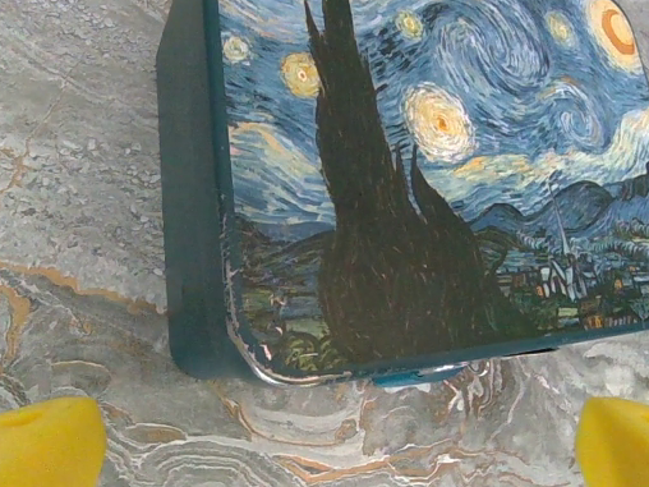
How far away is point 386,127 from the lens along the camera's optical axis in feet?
0.403

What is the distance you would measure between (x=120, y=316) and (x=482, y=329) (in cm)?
10.6

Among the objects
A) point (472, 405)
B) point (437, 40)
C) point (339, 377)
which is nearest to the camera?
point (339, 377)

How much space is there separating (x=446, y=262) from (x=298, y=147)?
45 mm

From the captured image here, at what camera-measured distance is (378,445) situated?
18.5 centimetres

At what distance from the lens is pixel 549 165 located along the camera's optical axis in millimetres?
150

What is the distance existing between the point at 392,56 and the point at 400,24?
0.012 metres

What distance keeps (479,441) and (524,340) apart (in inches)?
3.89

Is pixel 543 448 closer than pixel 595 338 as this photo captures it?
No

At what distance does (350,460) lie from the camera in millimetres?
179

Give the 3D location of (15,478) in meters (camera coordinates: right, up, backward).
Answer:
(-0.044, -0.033, -0.071)

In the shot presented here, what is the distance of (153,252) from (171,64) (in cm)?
5.9

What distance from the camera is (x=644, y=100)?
188 millimetres

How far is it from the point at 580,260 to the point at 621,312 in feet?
0.070

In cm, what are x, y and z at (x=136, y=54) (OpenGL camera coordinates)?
(-6.7, 6.7, -17.5)

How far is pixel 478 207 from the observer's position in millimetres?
131

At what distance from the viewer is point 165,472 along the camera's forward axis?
15.0 centimetres

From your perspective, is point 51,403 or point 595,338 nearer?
point 51,403

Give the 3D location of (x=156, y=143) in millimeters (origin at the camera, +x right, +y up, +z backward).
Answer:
(-58, 34, -171)

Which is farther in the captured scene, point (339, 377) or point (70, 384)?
point (70, 384)

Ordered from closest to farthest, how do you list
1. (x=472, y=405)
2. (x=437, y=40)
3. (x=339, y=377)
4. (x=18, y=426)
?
(x=18, y=426) → (x=339, y=377) → (x=437, y=40) → (x=472, y=405)

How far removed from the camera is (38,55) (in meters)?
0.159

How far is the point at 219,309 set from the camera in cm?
9.6
